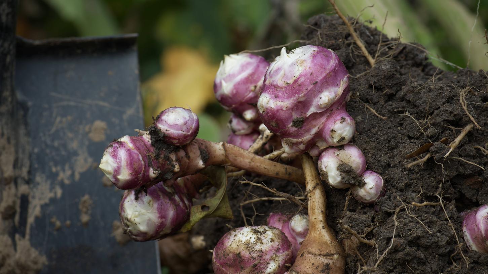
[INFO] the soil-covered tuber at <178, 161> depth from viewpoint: 39.1cm
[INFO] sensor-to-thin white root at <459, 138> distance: 39.1cm
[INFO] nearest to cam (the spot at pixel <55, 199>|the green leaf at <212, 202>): The green leaf at <212, 202>
